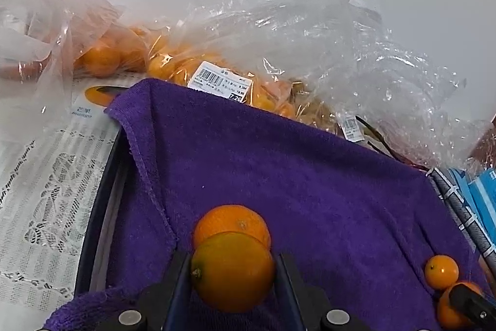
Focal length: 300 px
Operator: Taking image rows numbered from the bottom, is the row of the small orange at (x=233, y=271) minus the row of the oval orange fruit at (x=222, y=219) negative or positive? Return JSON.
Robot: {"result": "negative"}
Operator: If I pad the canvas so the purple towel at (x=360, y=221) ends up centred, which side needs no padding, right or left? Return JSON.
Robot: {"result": "left"}
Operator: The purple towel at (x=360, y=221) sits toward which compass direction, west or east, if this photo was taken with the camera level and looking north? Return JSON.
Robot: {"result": "east"}
